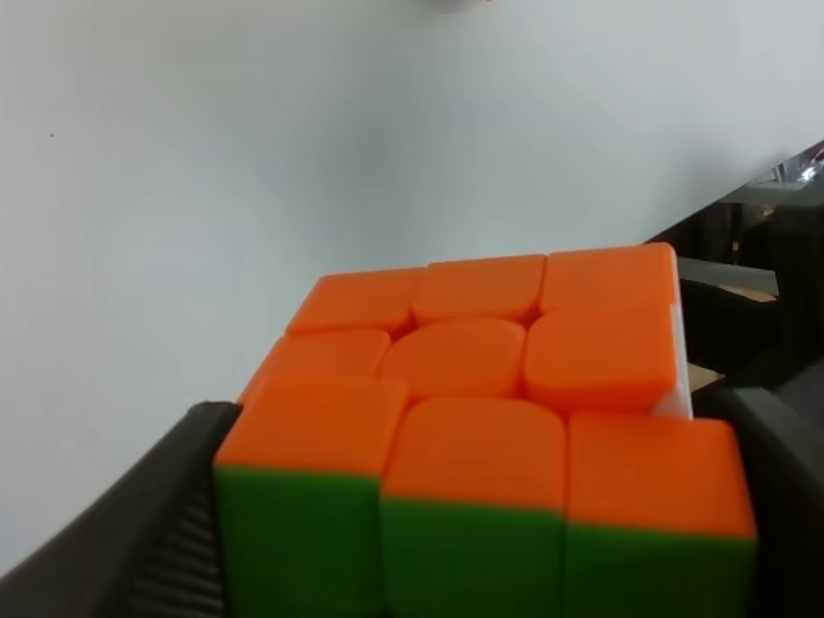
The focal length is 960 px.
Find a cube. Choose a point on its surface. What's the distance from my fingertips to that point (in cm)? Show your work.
Where the fingertips would meet: at (479, 465), depth ≈ 12.0 cm
Cube: at (477, 367), depth ≈ 11.1 cm
Forward = object depth − fingertip depth = 11.1 − 12.0 = -0.9 cm
Right of the fingertips ≈ 0.0 cm
Down from the fingertips ≈ -1.3 cm
Straight-line distance = √(forward² + right² + down²) = √((-0.9)² + 0.0² + (-1.3)²) = 1.6 cm
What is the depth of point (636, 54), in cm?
52.1
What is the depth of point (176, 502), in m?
0.093
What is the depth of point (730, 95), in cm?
58.2
